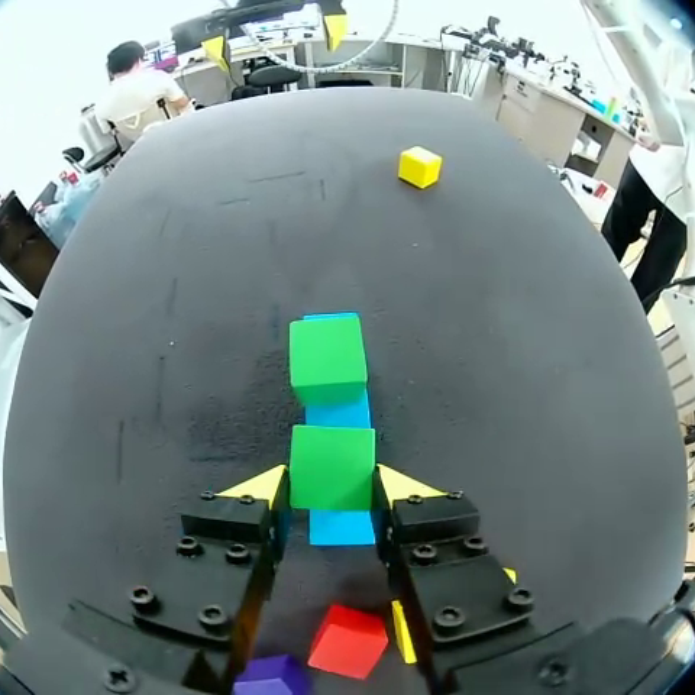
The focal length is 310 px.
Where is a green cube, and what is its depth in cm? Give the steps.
Pixel: (333, 466)
Opposite edges: (288, 466), (374, 471)
Size in the image = sqrt((374 - 288)^2 + (471 - 466)^2) = 86 px
Real size ≈ 3.2 cm
Distance from the camera = focal length * real size / size in the image = 310 * 3.2 / 86 = 11.5 cm
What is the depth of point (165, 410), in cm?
17.7
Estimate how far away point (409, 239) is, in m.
0.230
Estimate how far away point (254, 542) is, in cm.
6.8
